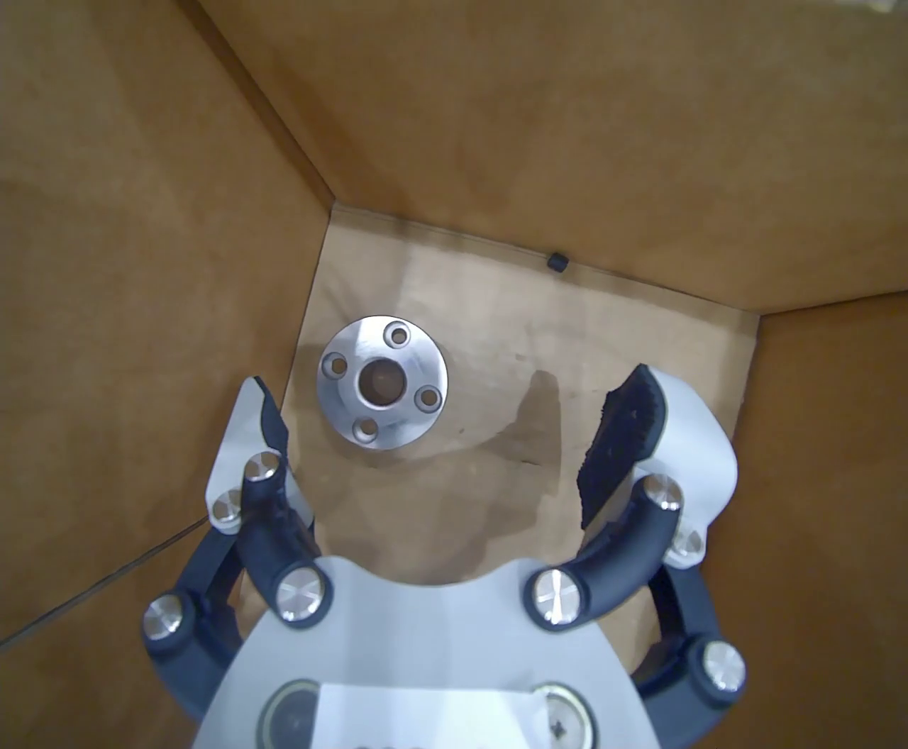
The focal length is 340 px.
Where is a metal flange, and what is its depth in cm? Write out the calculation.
Position in the image: (411, 354)
Edges: (346, 326), (417, 438)
Size in the image = √((417 − 346)² + (438 − 326)²) = 133 px
Physical size ≈ 6.1 cm
Depth = focal length × physical size / size in the image = 340 × 6.1 / 133 = 15.6 cm
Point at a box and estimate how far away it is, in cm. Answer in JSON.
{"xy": [566, 141], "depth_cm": 8.7}
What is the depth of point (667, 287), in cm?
15.6
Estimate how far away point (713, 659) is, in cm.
5.5
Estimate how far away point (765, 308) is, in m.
0.147
